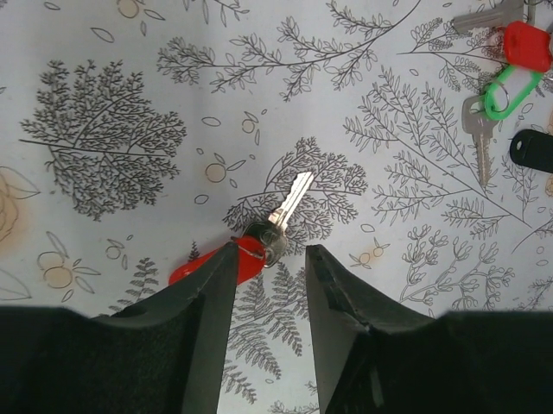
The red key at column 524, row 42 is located 17.5 centimetres from the end effector's fingertips.
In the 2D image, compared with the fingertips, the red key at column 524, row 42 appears higher.
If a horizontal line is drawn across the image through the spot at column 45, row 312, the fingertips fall above it.
